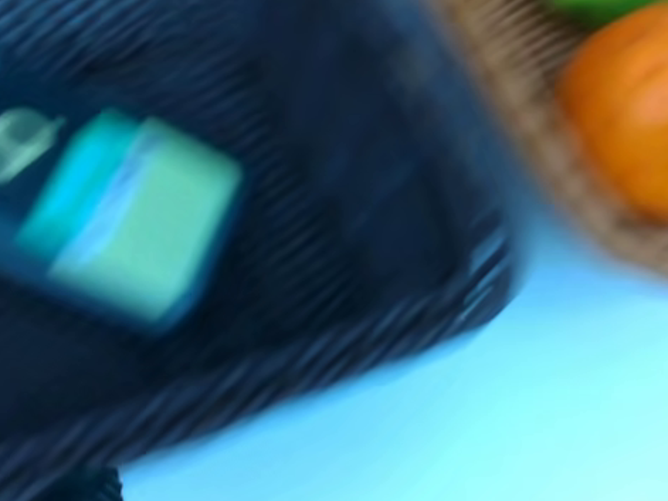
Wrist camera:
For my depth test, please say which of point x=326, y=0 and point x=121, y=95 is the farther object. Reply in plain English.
Point x=121, y=95 is further away.
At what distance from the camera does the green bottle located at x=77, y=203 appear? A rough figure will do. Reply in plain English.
I'd estimate 29 centimetres.
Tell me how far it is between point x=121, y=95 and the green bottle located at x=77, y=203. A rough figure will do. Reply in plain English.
It's about 8 centimetres.
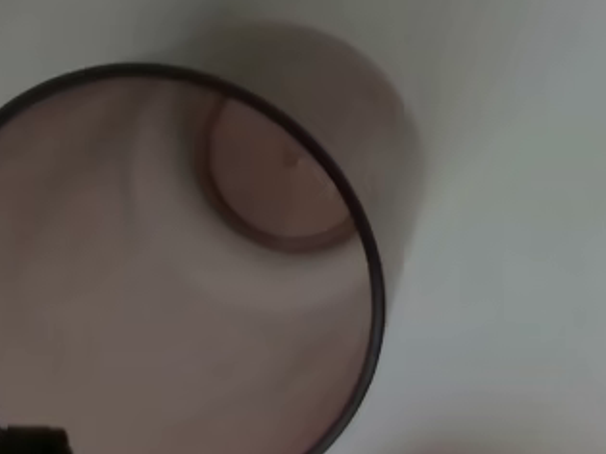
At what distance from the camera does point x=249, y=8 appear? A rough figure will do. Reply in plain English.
I'd estimate 29 centimetres.
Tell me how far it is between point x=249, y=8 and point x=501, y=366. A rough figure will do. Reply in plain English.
It's about 11 centimetres.
